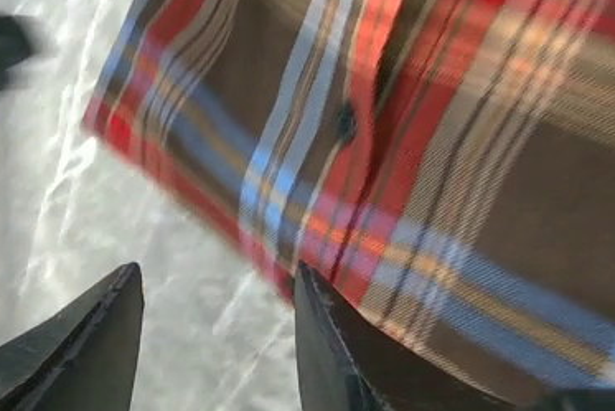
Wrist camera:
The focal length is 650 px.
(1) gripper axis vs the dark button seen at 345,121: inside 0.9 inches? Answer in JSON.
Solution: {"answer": false}
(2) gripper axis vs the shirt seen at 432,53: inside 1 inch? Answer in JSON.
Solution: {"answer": false}
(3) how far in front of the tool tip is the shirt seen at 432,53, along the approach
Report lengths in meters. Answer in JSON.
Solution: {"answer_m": 0.068}
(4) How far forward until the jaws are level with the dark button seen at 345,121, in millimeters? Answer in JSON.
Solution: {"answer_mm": 61}
